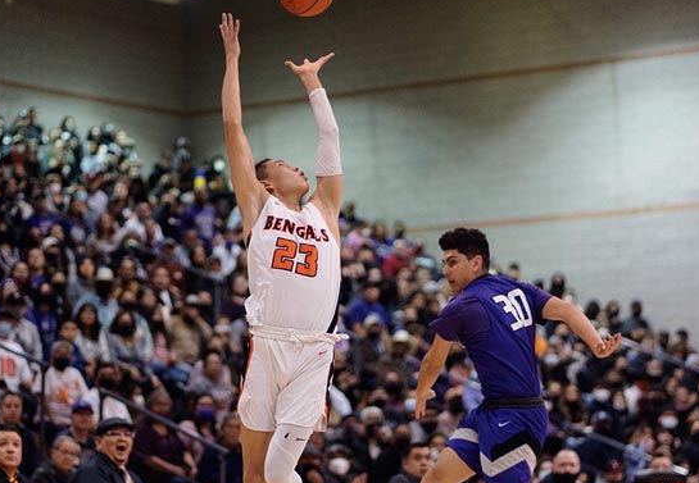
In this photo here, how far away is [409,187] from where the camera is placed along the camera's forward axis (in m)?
32.5

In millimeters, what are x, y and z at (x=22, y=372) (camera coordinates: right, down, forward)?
(-3639, 1454, 17118)

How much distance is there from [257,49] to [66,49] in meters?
4.29

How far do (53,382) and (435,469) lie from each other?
8923 millimetres

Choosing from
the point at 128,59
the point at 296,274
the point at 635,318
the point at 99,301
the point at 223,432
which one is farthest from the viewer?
the point at 128,59

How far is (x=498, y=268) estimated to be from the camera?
3001cm

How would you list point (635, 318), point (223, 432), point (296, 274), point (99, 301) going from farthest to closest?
point (635, 318) > point (99, 301) > point (223, 432) > point (296, 274)

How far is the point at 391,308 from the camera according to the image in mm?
25929

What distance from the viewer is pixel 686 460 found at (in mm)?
22569

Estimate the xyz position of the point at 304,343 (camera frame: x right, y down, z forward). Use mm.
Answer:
(-242, 553, 8335)

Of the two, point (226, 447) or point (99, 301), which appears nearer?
point (226, 447)

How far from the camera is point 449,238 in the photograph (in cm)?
916

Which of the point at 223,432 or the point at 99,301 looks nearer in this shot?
the point at 223,432

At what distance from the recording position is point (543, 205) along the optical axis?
3103 centimetres

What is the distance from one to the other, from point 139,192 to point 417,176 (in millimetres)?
7819

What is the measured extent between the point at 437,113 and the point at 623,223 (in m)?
4.77

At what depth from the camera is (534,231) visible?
30949mm

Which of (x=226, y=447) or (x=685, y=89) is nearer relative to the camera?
(x=226, y=447)

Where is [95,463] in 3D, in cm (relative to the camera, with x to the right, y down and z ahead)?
(-194, 170, 1175)

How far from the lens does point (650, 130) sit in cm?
2994

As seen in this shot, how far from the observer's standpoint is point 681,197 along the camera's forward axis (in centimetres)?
2943

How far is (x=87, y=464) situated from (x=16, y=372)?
18.5 feet

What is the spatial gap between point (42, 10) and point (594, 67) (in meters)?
11.4
